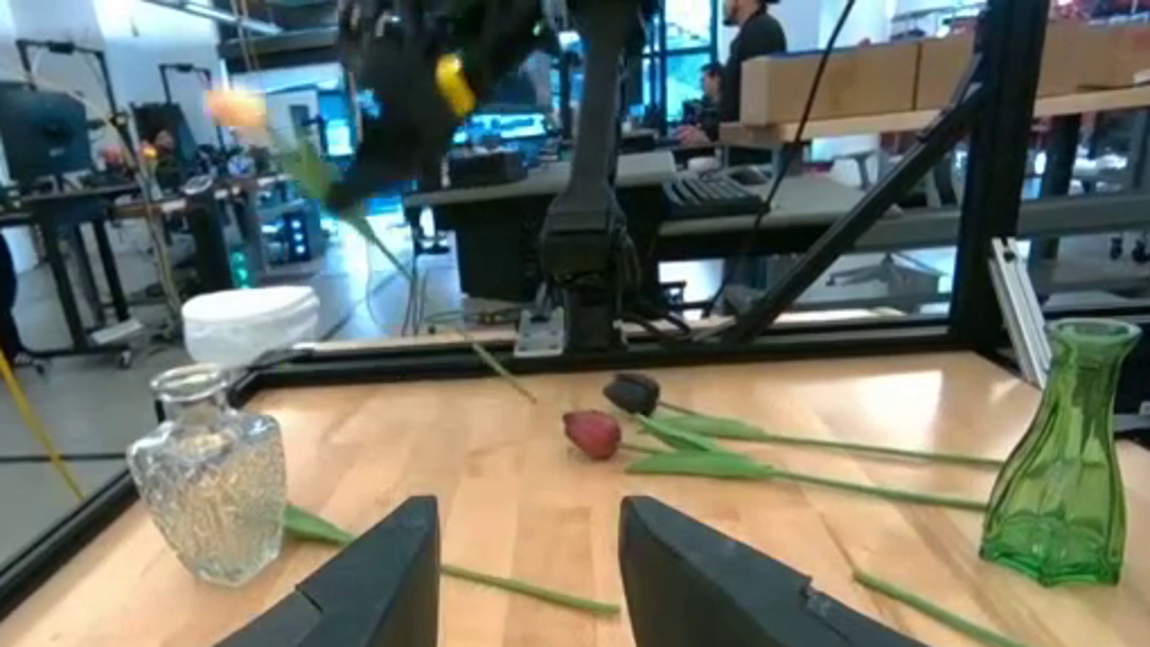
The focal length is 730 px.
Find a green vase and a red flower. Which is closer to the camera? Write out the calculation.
Green vase: at (1058, 497), depth ≈ 36.7 cm
Red flower: at (591, 429), depth ≈ 55.3 cm
Comparison: 36.7 < 55.3
Answer: green vase
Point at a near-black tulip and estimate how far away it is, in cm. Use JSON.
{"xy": [632, 391], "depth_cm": 62.9}
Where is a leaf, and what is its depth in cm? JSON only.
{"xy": [722, 465], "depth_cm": 51.9}
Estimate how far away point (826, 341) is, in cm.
73.4
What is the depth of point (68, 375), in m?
4.445
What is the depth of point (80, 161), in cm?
428.9
